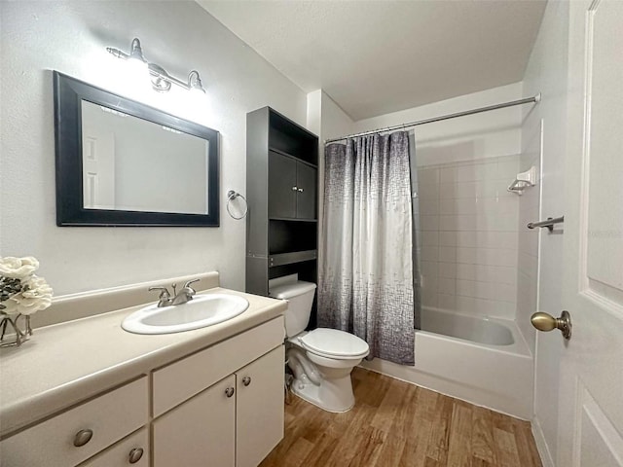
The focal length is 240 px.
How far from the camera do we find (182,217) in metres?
1.29

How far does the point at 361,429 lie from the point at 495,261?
5.92 feet

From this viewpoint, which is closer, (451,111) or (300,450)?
(300,450)

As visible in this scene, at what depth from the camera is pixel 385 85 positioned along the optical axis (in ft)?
6.78

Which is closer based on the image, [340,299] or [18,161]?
[18,161]

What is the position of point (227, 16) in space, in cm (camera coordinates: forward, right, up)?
(143, -50, 129)

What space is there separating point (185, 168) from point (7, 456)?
1.16 metres

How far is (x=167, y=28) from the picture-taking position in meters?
1.23

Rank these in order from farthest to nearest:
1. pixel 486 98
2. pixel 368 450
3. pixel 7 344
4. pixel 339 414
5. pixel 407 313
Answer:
pixel 486 98, pixel 407 313, pixel 339 414, pixel 368 450, pixel 7 344

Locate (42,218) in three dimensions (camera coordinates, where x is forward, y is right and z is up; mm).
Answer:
(864, -961, 54)

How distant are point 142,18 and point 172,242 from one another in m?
1.06

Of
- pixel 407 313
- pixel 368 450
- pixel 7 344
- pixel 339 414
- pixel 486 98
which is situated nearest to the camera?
pixel 7 344

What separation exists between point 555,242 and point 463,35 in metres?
1.36

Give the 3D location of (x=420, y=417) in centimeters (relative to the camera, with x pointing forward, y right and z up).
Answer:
(150, 67, -115)

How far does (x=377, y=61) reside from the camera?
178 centimetres

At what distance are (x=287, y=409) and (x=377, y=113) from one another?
276cm

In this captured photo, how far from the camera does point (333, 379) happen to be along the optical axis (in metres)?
1.59

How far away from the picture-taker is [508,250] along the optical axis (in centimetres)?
213

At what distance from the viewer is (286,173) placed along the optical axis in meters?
1.80

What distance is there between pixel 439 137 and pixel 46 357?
294 centimetres

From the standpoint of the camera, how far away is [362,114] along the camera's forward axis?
2.60 m

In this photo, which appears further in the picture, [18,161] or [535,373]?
[535,373]

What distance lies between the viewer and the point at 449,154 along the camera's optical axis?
7.77ft
